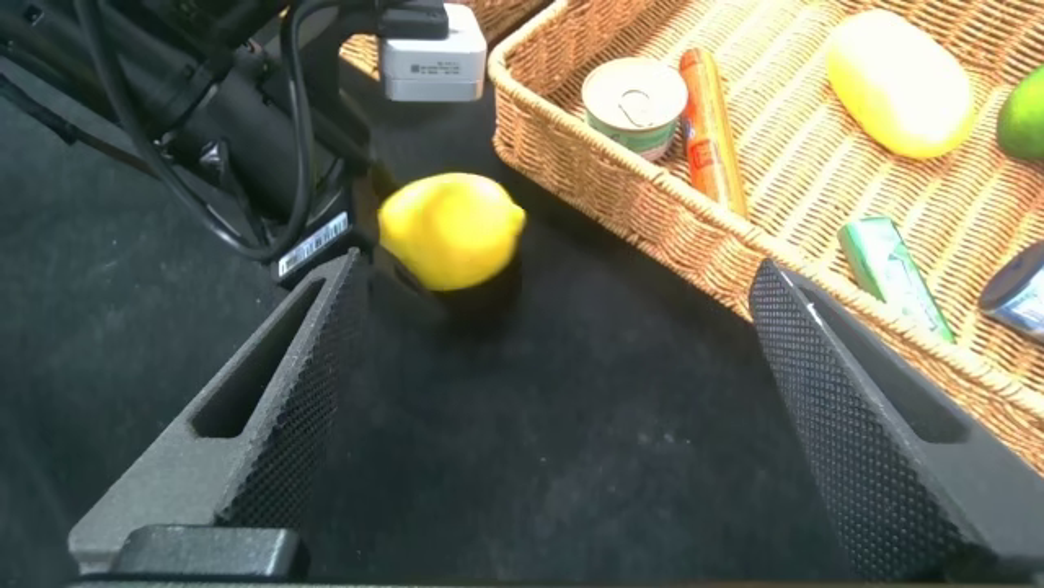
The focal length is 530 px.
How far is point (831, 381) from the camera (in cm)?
9.5
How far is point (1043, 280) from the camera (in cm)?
27.0
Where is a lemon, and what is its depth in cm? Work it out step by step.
Position in the image: (451, 219)
Edges: (410, 183), (498, 271)
Size in the image = sqrt((498 - 410)^2 + (271 - 183)^2) = 124 px
Real size: about 6.7 cm
Distance = focal length * real size / size in the image = 530 * 6.7 / 124 = 28.6 cm
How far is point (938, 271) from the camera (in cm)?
32.7
